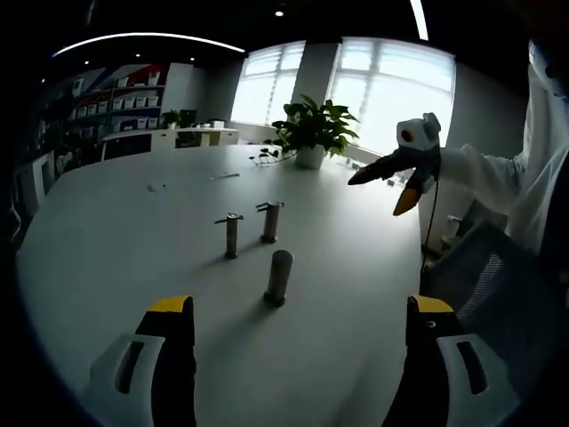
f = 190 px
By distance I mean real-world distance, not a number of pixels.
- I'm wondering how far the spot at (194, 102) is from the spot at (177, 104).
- around 54.7cm
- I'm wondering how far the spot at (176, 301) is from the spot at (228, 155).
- around 88.8cm
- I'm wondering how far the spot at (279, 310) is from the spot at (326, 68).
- around 320.3cm
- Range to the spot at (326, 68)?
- around 223.5cm
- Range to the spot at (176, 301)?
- around 8.5cm
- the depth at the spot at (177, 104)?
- around 379.5cm
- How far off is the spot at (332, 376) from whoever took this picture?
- around 12.4cm
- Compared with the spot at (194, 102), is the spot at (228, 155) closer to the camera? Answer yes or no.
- yes
